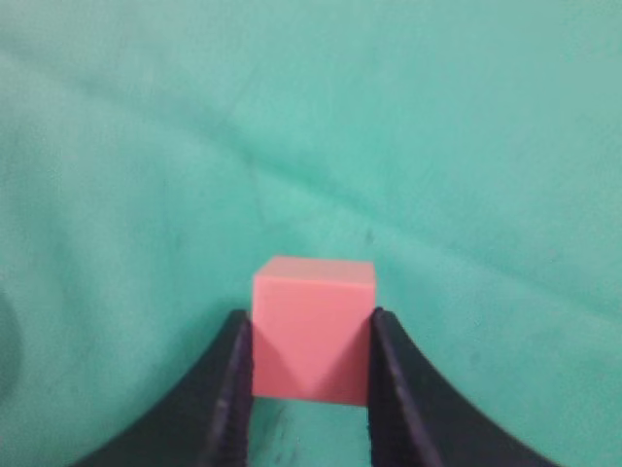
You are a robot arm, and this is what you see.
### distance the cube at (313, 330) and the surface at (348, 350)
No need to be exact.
Somewhere around 10 mm.

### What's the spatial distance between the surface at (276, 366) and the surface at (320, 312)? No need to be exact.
That's roughly 17 mm.

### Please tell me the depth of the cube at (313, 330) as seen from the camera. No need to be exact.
Its depth is about 122 mm.

